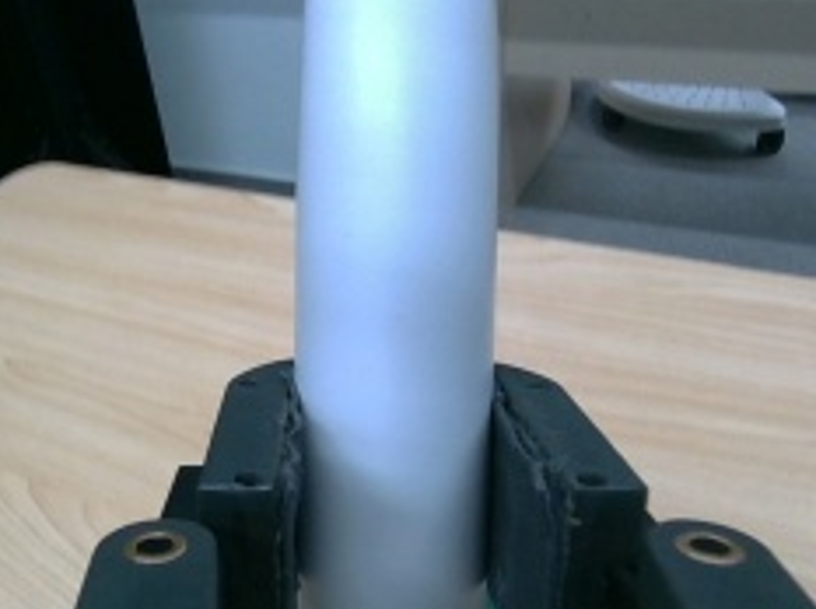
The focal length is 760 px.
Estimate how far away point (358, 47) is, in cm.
8.4
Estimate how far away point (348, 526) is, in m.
0.09
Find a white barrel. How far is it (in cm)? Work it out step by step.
Position in the image: (400, 113)
Edges: (301, 375), (493, 380)
Size in pixels = √((493 − 301)² + (380 − 375)²) = 192 px
Real size ≈ 2.3 cm
Depth = focal length × real size ÷ size in pixels = 760 × 2.3 ÷ 192 = 9.1 cm
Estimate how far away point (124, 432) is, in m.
0.32
